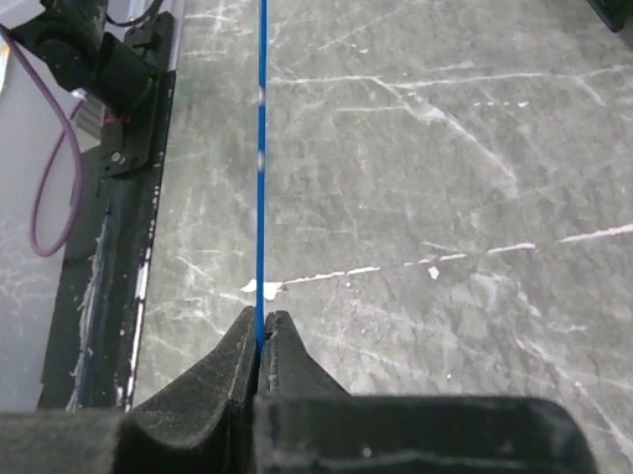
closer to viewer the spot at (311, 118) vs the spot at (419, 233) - The spot at (419, 233).
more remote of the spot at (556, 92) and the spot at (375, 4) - The spot at (375, 4).
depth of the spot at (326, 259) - 39.8 centimeters.
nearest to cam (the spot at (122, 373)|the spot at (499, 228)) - The spot at (499, 228).
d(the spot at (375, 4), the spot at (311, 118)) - 11.4 centimeters.
